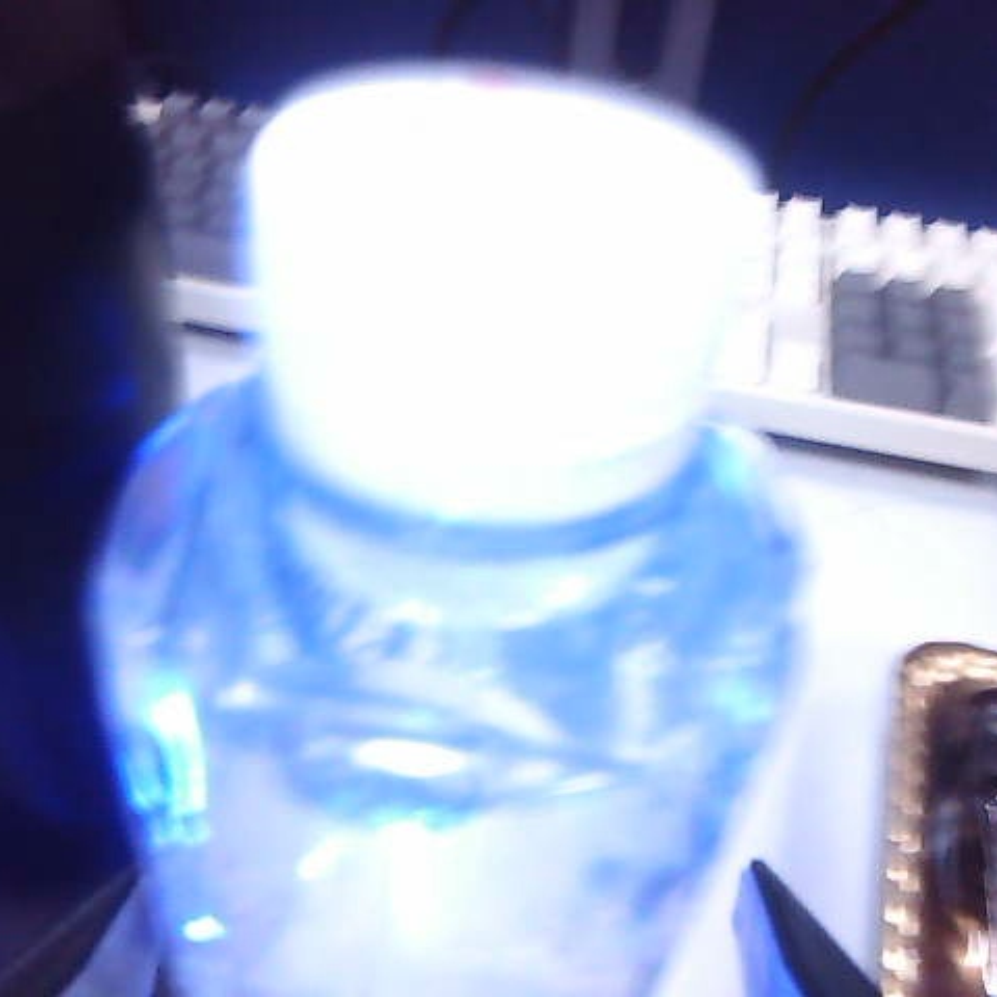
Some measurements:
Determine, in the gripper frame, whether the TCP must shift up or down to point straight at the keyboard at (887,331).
Down.
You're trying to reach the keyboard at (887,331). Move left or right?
Right.
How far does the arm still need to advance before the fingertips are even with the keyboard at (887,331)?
Around 0.285 m.
